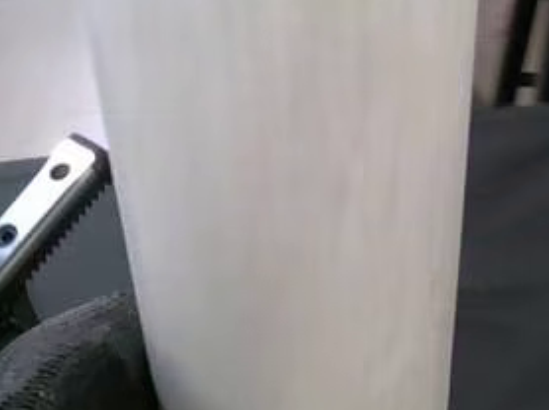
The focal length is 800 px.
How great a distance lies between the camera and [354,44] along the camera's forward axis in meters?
0.06

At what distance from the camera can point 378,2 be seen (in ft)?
0.21

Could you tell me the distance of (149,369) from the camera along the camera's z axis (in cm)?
8.7

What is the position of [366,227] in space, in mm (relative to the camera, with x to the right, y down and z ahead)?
(8, 2, 71)

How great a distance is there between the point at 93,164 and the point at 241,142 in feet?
0.46

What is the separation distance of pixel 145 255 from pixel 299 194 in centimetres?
1.8

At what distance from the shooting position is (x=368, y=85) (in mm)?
66

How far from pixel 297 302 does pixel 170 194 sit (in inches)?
0.58

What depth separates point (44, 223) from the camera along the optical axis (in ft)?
0.64

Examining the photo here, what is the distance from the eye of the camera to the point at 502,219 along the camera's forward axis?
0.41 m

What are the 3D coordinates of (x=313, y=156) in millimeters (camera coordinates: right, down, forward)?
(3, -4, 67)

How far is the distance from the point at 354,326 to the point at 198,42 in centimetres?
2.9

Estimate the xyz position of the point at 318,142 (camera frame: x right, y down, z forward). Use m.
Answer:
(0.004, -0.005, 0.067)

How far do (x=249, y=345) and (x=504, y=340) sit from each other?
0.28m

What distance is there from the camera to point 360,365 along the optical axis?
77 millimetres

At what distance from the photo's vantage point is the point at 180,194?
72 mm

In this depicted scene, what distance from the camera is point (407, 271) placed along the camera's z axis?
3.00 inches
